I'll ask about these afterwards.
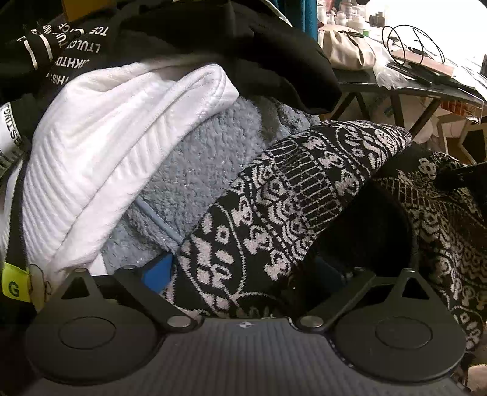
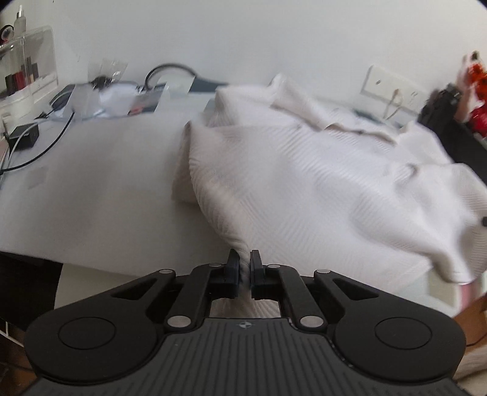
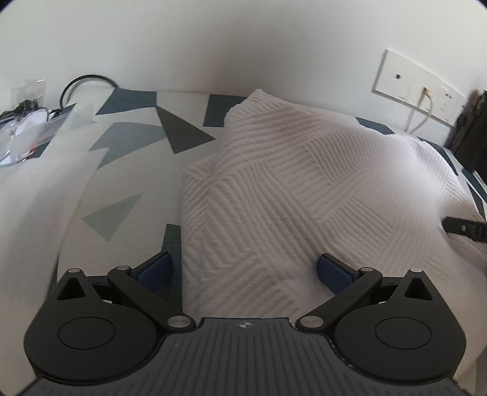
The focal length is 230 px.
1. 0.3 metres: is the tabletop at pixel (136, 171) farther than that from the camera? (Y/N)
N
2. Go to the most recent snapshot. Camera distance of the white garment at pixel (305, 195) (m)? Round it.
0.17 metres
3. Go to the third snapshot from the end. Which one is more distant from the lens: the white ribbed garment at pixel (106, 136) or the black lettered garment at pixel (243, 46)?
the black lettered garment
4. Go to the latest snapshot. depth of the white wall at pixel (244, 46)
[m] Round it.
0.31 metres
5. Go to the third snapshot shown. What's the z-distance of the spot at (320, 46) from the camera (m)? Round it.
0.30 metres
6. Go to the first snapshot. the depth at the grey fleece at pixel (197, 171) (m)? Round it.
0.14 metres
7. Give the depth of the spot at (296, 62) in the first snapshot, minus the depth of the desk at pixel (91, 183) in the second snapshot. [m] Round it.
-0.11 metres
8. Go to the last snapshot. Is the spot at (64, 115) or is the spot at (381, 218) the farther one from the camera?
the spot at (64, 115)
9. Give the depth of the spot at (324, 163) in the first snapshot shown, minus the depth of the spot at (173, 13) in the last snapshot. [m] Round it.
-0.09 metres
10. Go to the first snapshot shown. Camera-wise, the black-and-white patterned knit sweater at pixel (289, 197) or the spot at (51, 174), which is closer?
the spot at (51, 174)
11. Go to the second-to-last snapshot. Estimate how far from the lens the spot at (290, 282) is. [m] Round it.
0.09 metres
